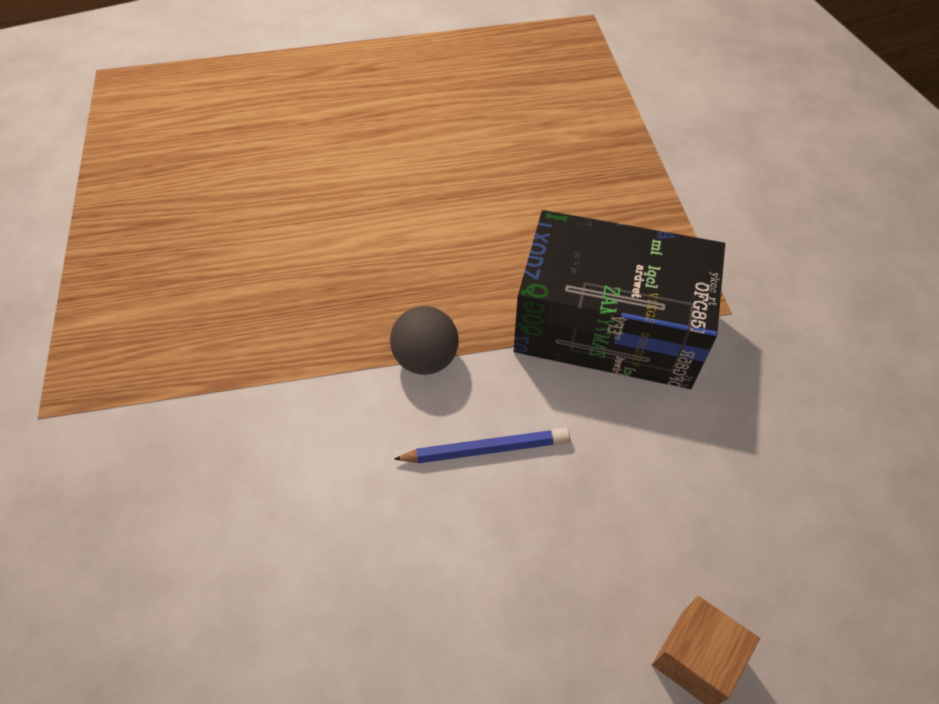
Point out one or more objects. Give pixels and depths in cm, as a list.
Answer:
- pencil [487, 446]: 43.0 cm
- block [706, 652]: 34.4 cm

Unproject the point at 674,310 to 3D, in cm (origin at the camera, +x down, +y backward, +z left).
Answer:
(-2.4, -41.8, -11.7)

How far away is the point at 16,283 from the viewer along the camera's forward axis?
51.2 centimetres

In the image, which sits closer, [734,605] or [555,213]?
[734,605]

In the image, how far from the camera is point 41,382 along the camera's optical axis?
468mm

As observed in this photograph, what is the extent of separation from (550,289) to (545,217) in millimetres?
57

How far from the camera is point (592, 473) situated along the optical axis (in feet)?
1.410

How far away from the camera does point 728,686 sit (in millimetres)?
336

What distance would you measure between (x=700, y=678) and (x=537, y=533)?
11.1cm

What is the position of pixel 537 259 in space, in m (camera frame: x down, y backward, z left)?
(-0.056, -0.440, -0.041)

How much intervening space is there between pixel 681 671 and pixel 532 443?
5.68 inches

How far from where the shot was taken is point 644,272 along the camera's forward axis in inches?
17.08

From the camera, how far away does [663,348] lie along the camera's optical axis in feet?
1.415

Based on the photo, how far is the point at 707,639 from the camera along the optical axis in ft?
1.140

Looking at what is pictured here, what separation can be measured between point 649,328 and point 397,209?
8.80 inches

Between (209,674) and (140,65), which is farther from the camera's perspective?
(140,65)

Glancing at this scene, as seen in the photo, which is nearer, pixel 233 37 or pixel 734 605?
pixel 734 605

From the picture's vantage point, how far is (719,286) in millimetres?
427
